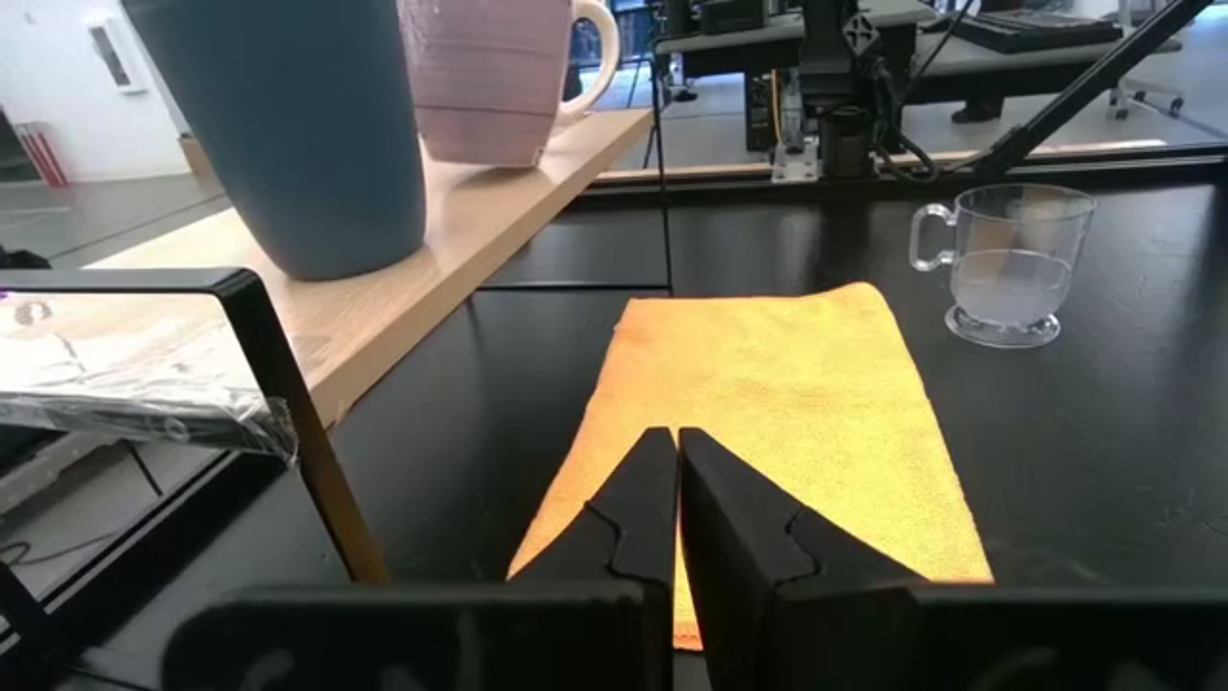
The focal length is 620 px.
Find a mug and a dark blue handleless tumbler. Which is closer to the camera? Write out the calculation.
Mug: pixel (1017, 223), depth ≈ 35.5 cm
Dark blue handleless tumbler: pixel (283, 68), depth ≈ 17.6 cm
Depths: 17.6 < 35.5
Closer to the camera: dark blue handleless tumbler
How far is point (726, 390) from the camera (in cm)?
37.3
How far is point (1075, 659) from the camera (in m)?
0.036
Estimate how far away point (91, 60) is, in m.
4.176
